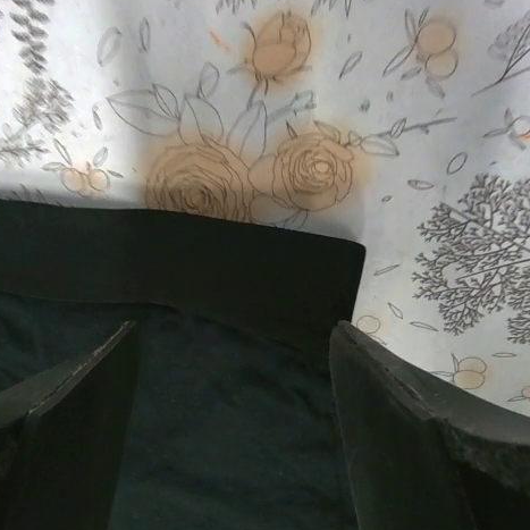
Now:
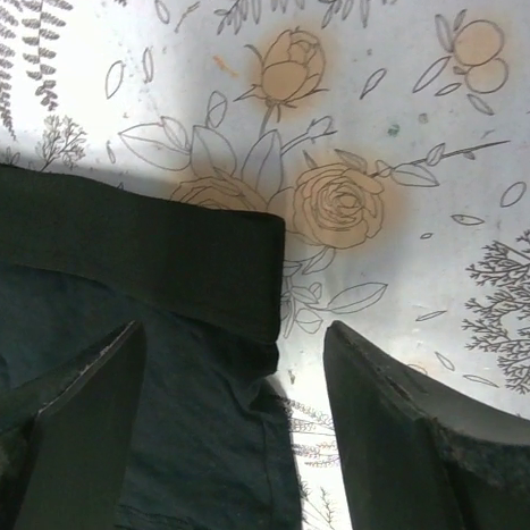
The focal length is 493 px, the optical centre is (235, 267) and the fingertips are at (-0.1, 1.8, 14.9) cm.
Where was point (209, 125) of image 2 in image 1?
[200, 95]
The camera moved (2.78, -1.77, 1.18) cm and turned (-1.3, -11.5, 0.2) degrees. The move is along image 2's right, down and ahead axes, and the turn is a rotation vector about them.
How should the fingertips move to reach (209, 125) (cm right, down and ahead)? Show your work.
Match in image 1: (200, 95)
Lens distortion: small
Without the rotation = (200, 95) rotated by (1.3, 11.5, -0.2) degrees = (299, 81)
Disparity in x = 299 - 209 = 90 px
Pixels from centre = 299 - 235 = 64 px
Depth = (focal length × move right - pixels from centre × move ahead) / disparity = (493 × 2.78 - 64 × 1.18) / 90 = (1370.54 - 75.52) / 90 = 1295.02 / 90 = 14.4 cm
Right of the camera = (x - centre x) × depth / focal length = (209 - 235) × 14.4 / 493 = -0.8 cm
Down from the camera = (y - centre y) × depth / focal length = (125 - 267) × 14.4 / 493 = -4.1 cm
From the fingertips = (right, down, depth) - fingertips = (-0.8, -4.1, 14.4) - (-0.1, 1.8, 14.9) = (-0.7, -5.9, -0.5) cm
Between the fingers? no
